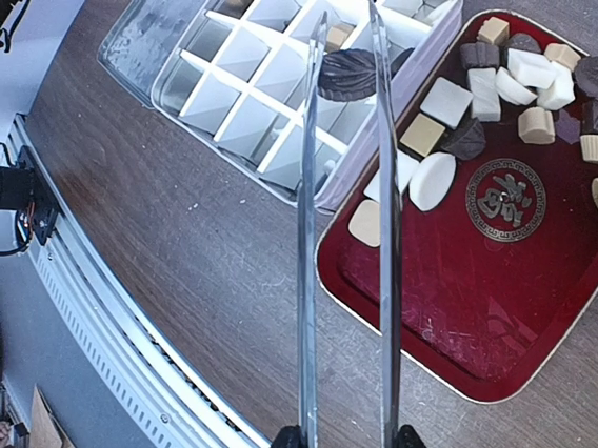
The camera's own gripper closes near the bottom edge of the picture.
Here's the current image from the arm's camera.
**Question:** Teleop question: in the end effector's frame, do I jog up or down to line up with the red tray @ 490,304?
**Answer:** To aim directly at the red tray @ 490,304, the end effector must shift, in its own frame, down.

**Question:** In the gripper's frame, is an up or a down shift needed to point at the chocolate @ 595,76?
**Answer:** To aim directly at the chocolate @ 595,76, the end effector must shift, in its own frame, up.

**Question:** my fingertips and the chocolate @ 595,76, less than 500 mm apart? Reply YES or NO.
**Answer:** YES.

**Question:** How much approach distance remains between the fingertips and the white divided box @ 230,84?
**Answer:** Still 19.8 cm.

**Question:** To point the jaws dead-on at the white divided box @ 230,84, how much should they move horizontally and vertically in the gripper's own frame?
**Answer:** It's 8.4 cm to the left and 10.4 cm up.

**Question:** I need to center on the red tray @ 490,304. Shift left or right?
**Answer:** It's right for the red tray @ 490,304.

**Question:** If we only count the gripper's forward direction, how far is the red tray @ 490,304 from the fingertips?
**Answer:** About 12.5 cm, forward only.

